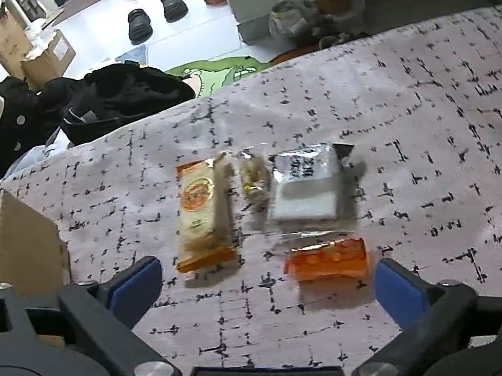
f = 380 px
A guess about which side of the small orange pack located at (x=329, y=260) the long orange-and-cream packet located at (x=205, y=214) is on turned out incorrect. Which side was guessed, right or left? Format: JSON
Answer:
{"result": "right"}
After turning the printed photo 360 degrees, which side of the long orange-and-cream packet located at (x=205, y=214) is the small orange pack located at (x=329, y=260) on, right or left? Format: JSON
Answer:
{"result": "right"}
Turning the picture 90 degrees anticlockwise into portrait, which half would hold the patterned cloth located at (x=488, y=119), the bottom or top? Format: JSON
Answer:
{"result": "top"}
